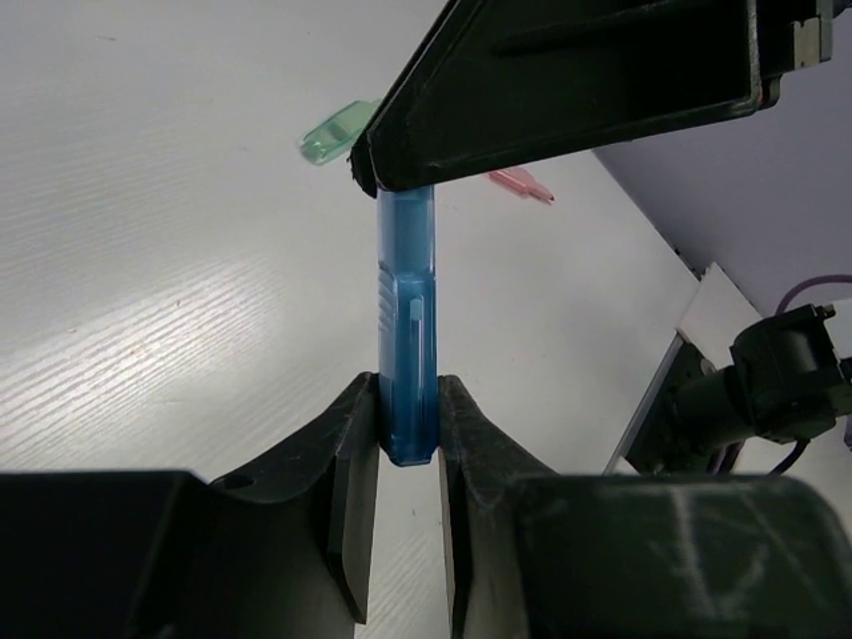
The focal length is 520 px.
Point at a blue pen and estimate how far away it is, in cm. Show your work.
Pixel: (406, 213)
Edge pixels: (380, 326), (435, 326)
Apparent size = 435 - 380 = 55 px
Real size: about 1.3 cm
Distance = focal length * real size / apparent size = 520 * 1.3 / 55 = 12.3 cm
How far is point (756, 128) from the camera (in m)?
0.592
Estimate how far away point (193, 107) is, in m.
0.347
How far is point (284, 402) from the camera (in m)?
0.290
